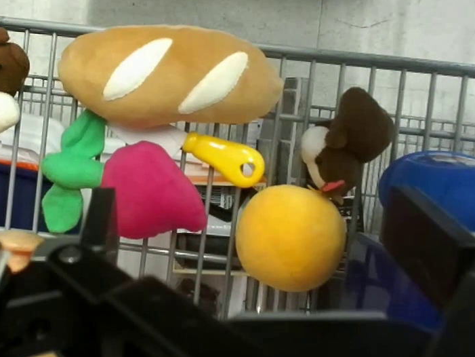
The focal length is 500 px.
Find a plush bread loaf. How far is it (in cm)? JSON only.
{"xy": [171, 75], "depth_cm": 29.0}
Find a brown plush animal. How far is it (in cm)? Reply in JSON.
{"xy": [352, 136], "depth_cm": 30.1}
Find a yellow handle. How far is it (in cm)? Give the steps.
Location: (227, 159)
Opposite edges: (192, 133), (262, 179)
Apparent size = sqrt((262 - 192)**2 + (179 - 133)**2) = 84 px
Real size ~ 5.6 cm
Depth = focal length * real size / apparent size = 500 * 5.6 / 84 = 33.3 cm
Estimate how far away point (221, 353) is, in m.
0.079
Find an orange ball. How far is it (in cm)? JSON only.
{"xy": [291, 237], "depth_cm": 29.1}
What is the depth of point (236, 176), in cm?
33.1
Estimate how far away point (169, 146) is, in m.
0.337
